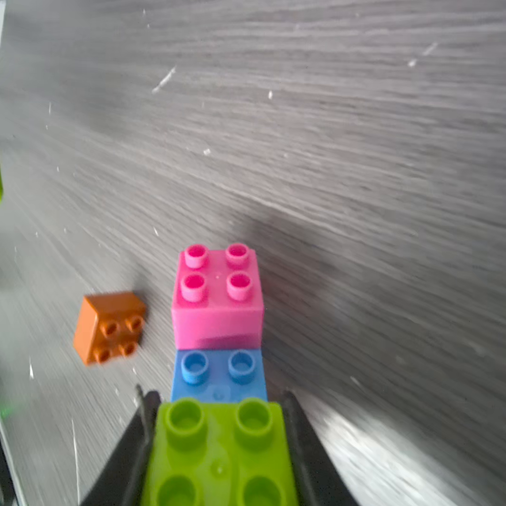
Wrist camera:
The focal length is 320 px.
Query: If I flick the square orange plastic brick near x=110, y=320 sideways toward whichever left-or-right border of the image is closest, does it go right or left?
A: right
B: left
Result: B
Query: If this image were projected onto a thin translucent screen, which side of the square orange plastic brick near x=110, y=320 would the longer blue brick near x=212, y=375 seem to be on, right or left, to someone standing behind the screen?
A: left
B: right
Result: A
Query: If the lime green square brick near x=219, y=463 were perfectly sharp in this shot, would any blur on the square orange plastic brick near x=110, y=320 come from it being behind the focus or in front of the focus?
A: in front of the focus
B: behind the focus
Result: B
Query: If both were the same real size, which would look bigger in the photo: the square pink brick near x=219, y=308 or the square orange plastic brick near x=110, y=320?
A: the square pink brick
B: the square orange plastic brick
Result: A
